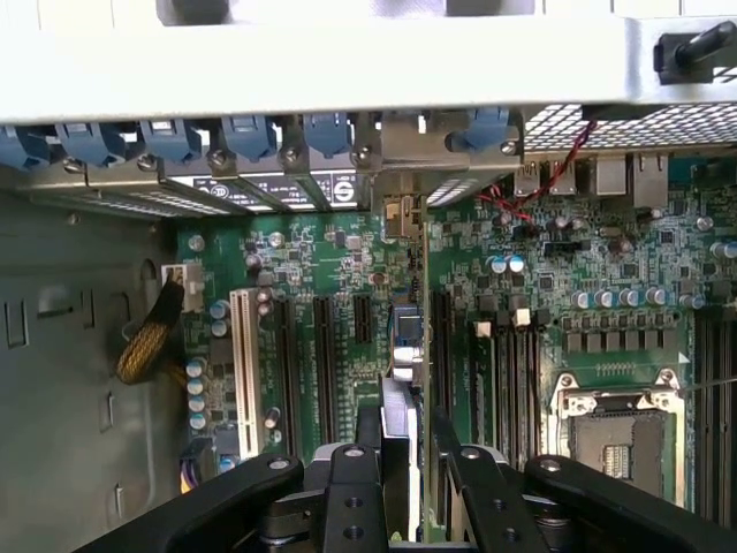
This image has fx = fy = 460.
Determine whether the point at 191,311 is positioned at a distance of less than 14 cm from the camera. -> nope
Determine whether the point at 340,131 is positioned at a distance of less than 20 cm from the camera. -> yep
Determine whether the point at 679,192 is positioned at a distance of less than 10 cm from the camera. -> nope
